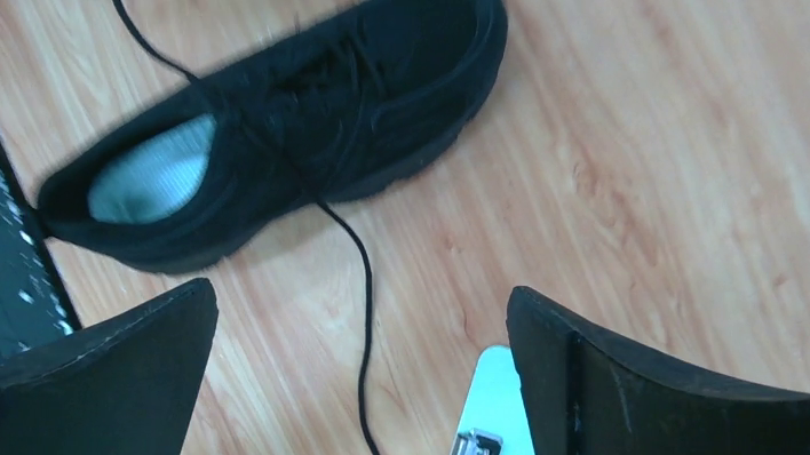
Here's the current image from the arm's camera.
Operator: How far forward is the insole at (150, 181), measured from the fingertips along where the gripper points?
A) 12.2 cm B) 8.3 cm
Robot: A
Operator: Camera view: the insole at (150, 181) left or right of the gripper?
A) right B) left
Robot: B
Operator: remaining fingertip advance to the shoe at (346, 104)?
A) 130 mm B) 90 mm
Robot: A
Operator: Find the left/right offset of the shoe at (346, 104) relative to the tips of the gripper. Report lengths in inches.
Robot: Left 0.5 in.
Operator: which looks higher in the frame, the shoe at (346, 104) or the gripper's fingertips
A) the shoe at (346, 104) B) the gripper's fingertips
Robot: A
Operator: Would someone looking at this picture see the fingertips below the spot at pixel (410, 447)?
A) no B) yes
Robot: A
